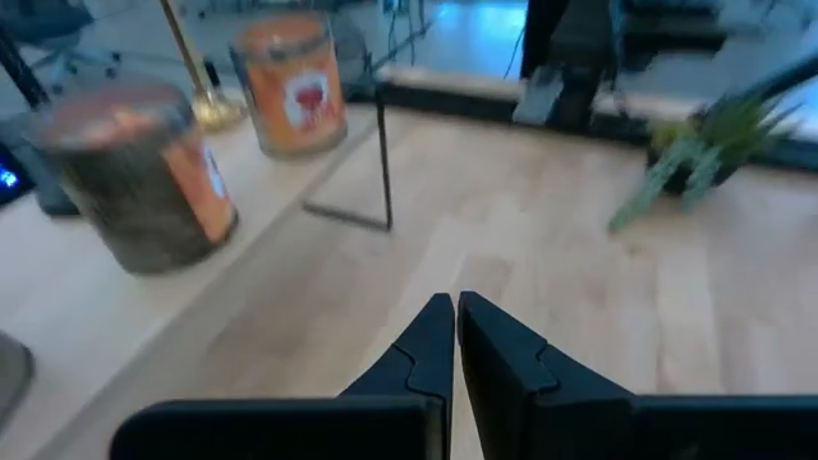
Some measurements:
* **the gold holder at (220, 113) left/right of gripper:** Left
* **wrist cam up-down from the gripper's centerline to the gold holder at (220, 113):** Up 31 mm
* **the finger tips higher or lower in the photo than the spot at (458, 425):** Higher
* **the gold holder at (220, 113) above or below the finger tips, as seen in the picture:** Above
